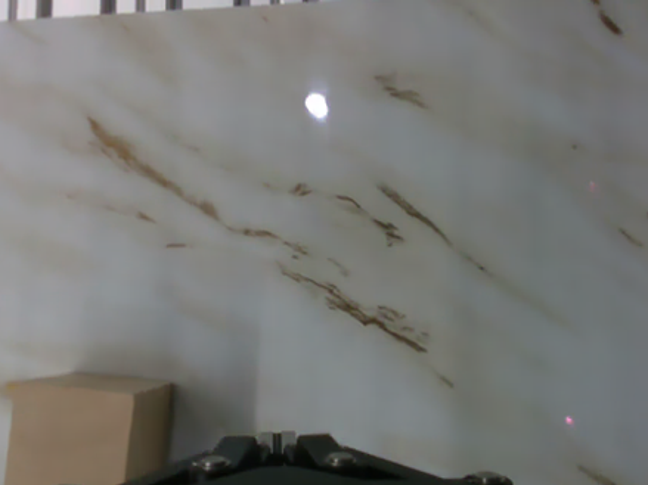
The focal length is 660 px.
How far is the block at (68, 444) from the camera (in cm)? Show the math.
Real size: about 7.7 cm
Endpoints: (10, 442), (169, 449)
Size in the image = sqrt((169 - 10)^2 + (449 - 442)^2) = 159 px
Distance = focal length * real size / size in the image = 660 * 7.7 / 159 = 32.0 cm
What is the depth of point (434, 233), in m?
0.34
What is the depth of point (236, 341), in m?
0.35
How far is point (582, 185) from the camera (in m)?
0.34
